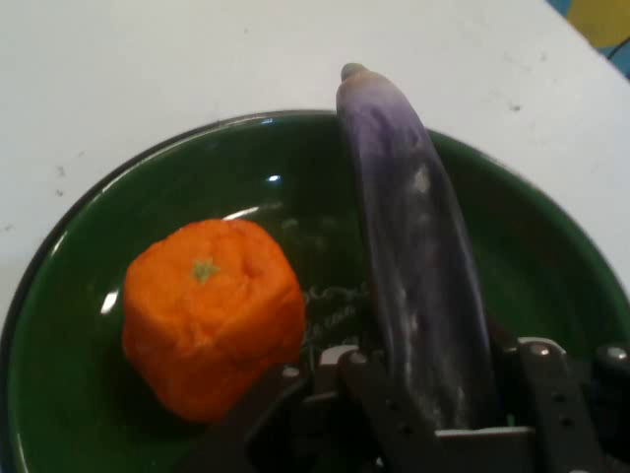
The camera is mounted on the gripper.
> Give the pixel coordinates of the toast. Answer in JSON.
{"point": null}
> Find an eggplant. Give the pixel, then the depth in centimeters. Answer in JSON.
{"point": [413, 277], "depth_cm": 16}
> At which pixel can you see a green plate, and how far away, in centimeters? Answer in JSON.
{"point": [551, 227], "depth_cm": 25}
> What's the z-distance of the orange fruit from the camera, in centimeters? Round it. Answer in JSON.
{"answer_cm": 18}
